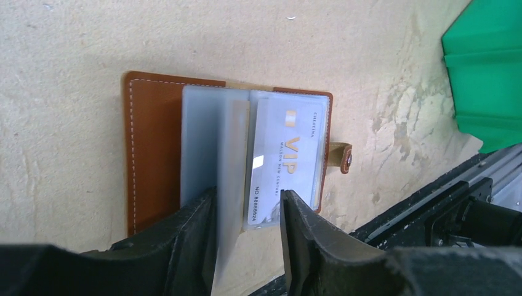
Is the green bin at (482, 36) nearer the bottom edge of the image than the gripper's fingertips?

No.

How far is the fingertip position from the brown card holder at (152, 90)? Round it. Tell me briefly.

7 centimeters, roughly.

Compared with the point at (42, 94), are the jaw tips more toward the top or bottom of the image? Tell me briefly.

The jaw tips are nearer the bottom of the image than the point at (42, 94).

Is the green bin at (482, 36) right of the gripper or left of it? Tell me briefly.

Going by the photo, right.

